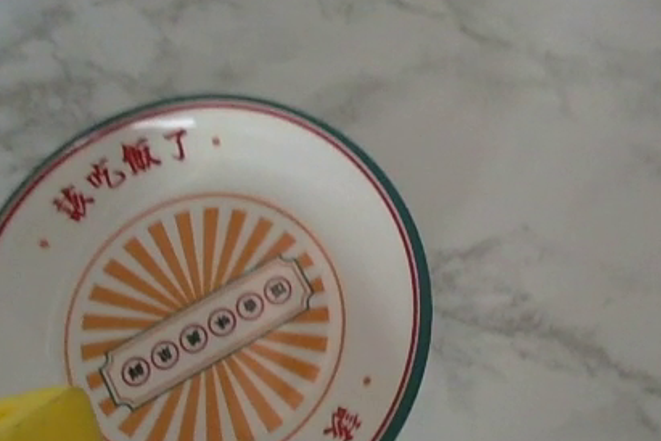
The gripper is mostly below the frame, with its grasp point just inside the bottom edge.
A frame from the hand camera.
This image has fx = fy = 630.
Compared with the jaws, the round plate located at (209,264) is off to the left.
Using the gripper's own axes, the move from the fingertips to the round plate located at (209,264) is 9.6 cm to the left, 8.3 cm down and 17.4 cm forward.
